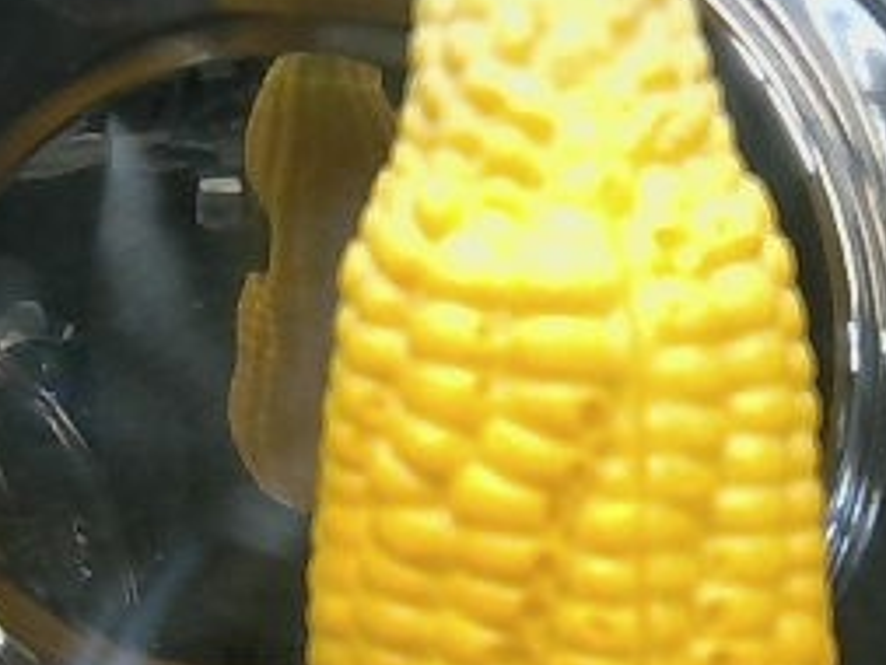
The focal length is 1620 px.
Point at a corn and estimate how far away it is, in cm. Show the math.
Location: (572, 593)
Edges: (316, 509), (824, 509)
Size in pixels = 824 - 316 = 508 px
Physical size ≈ 4.0 cm
Distance from the camera = focal length × physical size / size in pixels = 1620 × 4.0 / 508 = 12.8 cm
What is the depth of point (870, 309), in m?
0.250
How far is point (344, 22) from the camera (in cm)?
24.9
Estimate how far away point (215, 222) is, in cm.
27.0
